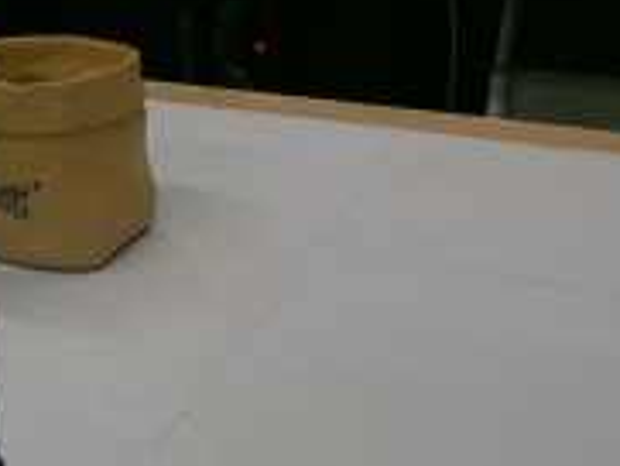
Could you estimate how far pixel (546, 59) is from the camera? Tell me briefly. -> Estimated at 1.68 m.
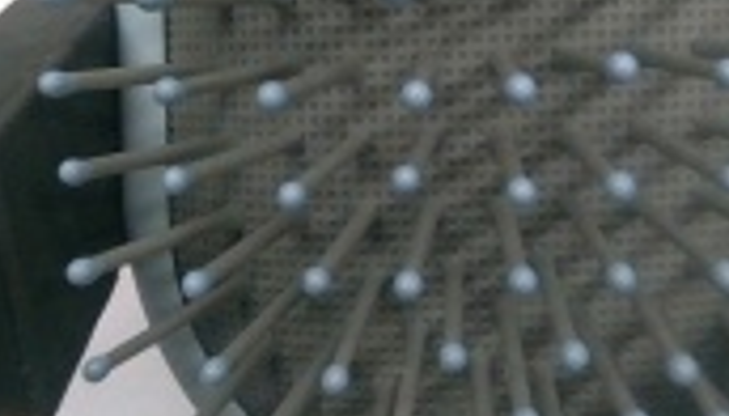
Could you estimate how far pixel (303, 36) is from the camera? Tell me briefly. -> Estimated at 0.09 m.
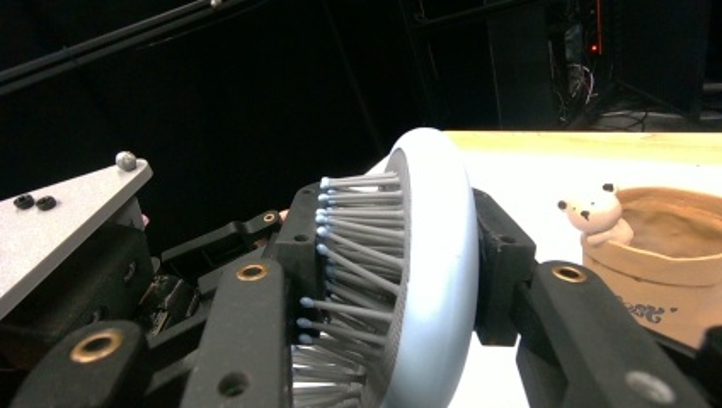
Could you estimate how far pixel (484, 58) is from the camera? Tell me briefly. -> Estimated at 1.34 m.
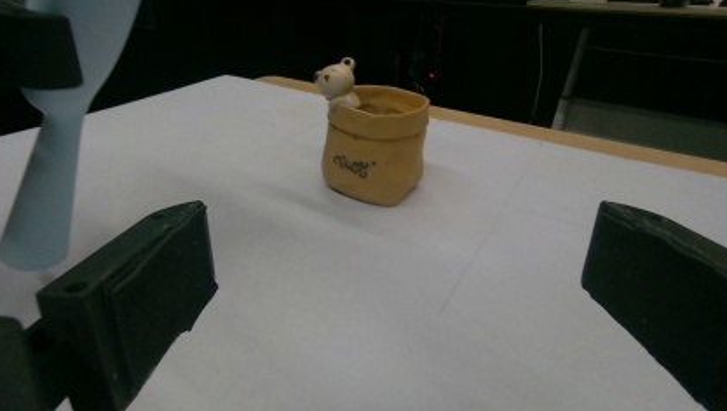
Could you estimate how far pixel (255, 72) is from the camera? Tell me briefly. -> Estimated at 1.57 m.
